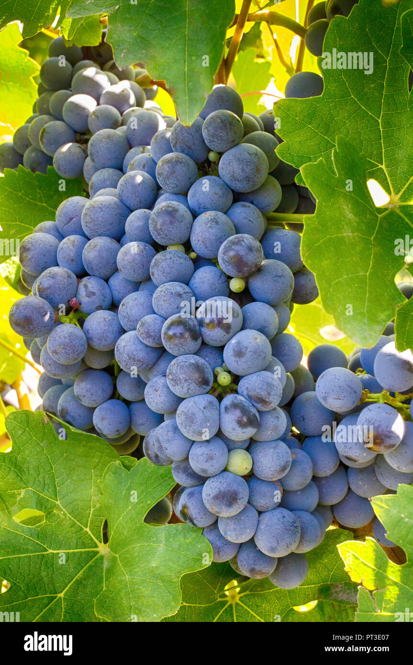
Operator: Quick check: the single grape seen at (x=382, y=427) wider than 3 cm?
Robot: no
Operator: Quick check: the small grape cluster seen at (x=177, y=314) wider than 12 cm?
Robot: no
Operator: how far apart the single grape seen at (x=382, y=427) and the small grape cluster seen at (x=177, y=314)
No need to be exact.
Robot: 7 cm
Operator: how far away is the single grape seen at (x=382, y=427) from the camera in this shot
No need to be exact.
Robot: 24 cm
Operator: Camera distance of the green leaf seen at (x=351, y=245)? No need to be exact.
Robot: 23 cm
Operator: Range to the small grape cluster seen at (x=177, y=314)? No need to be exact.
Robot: 24 cm
